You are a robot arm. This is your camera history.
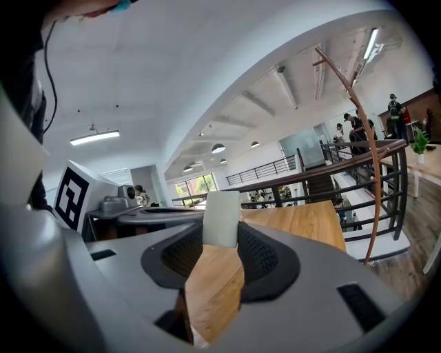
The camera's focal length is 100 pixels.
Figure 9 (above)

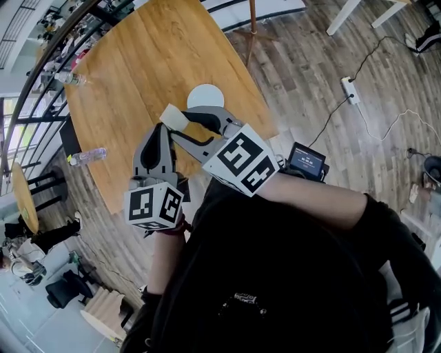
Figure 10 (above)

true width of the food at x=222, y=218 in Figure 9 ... 3.6 cm
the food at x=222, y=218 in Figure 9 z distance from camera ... 10.0 cm
